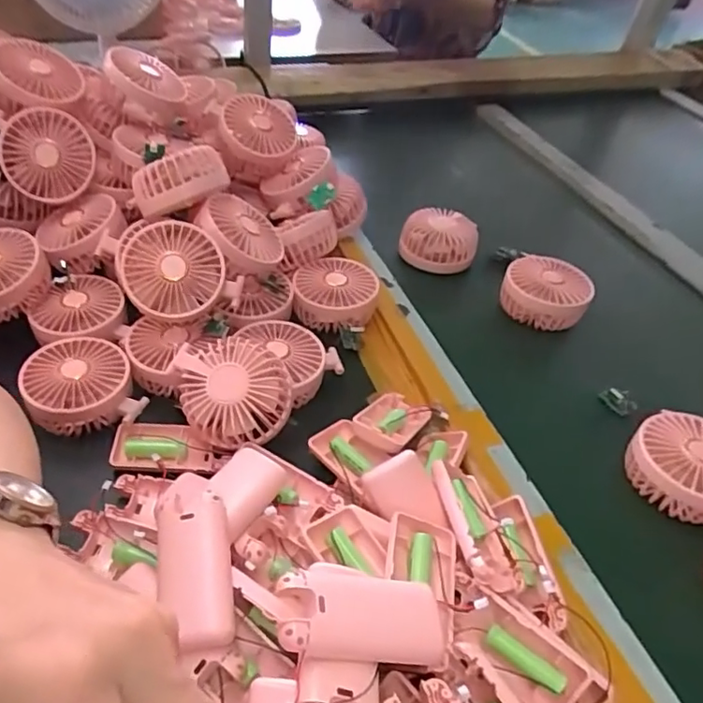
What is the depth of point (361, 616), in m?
0.32
